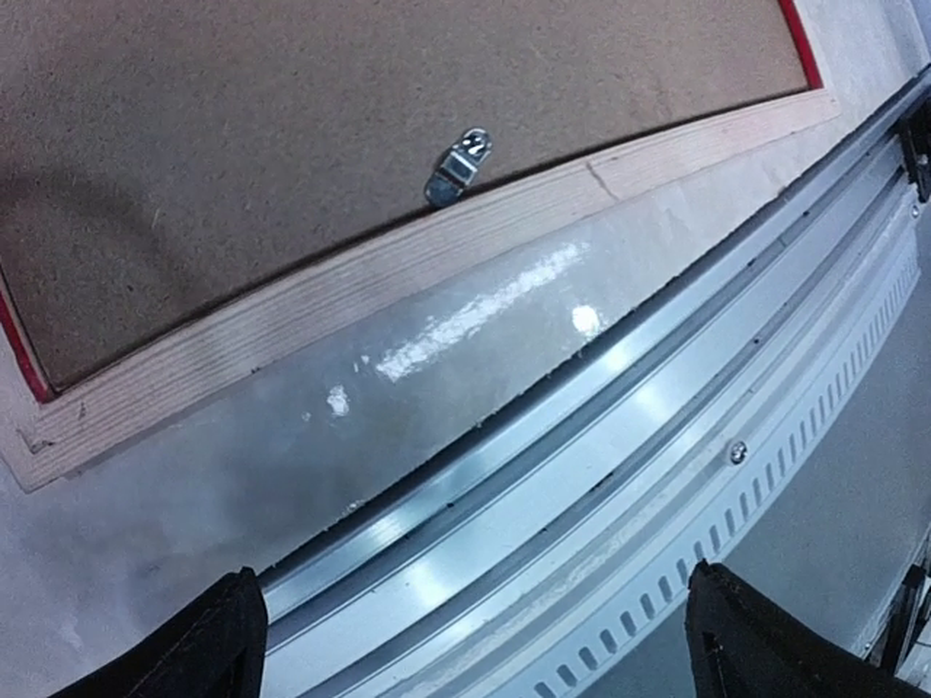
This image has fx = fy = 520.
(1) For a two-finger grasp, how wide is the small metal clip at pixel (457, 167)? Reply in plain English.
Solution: My estimate is 0.4 inches.
